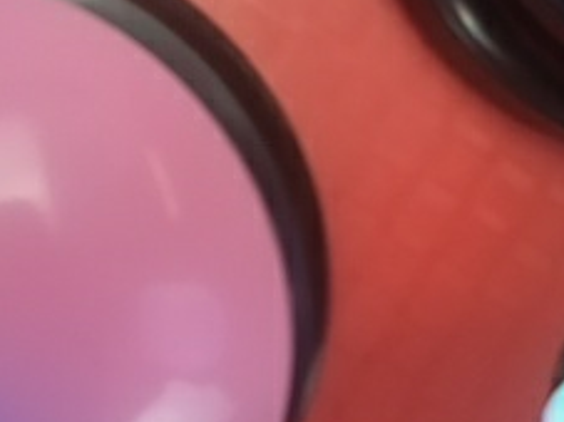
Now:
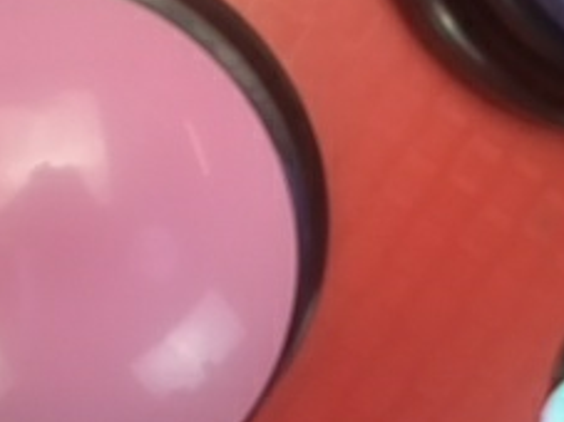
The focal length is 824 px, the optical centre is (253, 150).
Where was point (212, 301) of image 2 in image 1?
[186, 386]
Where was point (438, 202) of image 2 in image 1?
[457, 239]
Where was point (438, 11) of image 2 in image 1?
[457, 7]
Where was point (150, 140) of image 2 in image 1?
[98, 179]
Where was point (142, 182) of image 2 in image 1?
[90, 234]
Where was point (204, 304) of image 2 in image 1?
[176, 390]
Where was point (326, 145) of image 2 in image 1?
[322, 175]
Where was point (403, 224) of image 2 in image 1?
[417, 267]
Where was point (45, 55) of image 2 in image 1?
out of view
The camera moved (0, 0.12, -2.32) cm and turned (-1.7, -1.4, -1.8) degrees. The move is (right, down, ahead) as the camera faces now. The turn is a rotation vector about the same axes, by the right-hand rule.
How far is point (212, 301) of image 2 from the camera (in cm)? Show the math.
Same point in image 1: (186, 386)
Lens distortion: small
Without the rotation = (186, 386) rotated by (1.7, 1.4, 1.8) degrees = (200, 357)
Disparity in y = 357 − 301 = 56 px
Pixels from centre = 357 − 150 = 207 px
Depth = (focal length × move down − pixels from centre × move ahead) ÷ disparity = (824 × 0.12 − 207 × (-2.32)) ÷ 56 = (98.88 − (-480.24)) ÷ 56 = 579.12 ÷ 56 = 10.3 cm
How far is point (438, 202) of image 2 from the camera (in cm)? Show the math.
Same point in image 1: (457, 239)
Lens distortion: small
Without the rotation = (457, 239) rotated by (1.7, 1.4, 1.8) degrees = (475, 222)
Disparity in x = 475 − 438 = 37 px
Pixels from centre = 475 − 253 = 222 px
Depth = (focal length × move right − pixels from centre × move ahead) ÷ disparity = (824 × 0 − 222 × (-2.32)) ÷ 37 = (0 − (-515.04)) ÷ 37 = 515.04 ÷ 37 = 13.9 cm
